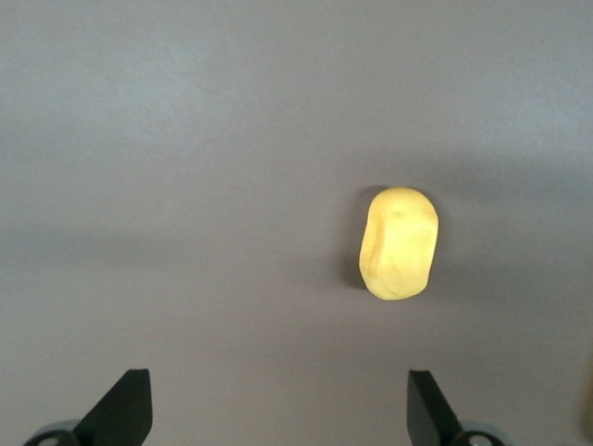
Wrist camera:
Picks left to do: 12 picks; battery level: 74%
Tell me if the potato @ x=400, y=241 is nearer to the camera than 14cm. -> no
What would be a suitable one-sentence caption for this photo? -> A smooth yellow lump rests on a plain grey surface in front of a gripper.
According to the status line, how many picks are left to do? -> 12 picks
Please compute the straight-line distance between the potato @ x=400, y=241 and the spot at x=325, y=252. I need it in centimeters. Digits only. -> 8.0
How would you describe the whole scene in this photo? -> A single yellow, rounded lump sits on a plain grey surface, right of centre, with soft shadows beside it. Two black gripper fingers reach in from the bottom edge, spread apart with nothing between them. The rest of the surface is bare, with faint patches of reflected light.
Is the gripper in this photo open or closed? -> Open
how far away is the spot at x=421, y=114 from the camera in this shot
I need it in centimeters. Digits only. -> 35.4
